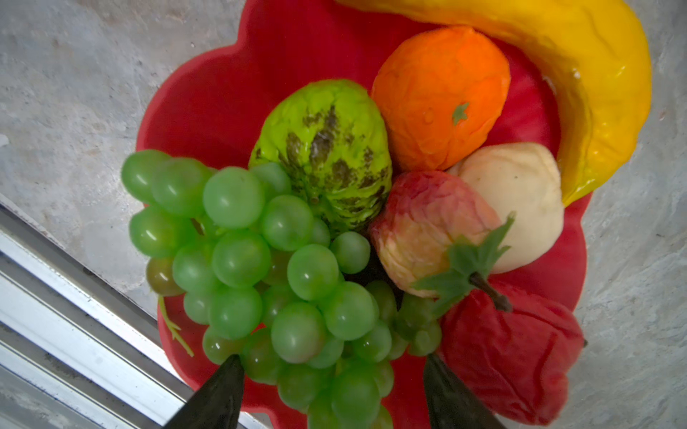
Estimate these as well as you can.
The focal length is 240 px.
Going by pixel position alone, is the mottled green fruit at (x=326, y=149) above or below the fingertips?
The mottled green fruit at (x=326, y=149) appears above the fingertips in the picture.
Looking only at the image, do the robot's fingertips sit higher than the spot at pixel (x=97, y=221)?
No.
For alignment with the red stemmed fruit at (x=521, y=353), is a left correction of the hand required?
no
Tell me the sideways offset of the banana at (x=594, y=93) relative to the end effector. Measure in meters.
Probably 0.118 meters to the right.
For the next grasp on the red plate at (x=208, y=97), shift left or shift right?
Easy: left.
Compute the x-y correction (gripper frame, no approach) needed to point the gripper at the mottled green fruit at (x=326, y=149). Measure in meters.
Shift 0.004 meters to the left and 0.071 meters up.
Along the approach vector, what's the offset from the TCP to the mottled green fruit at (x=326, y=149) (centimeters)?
Roughly 2.9 centimeters.
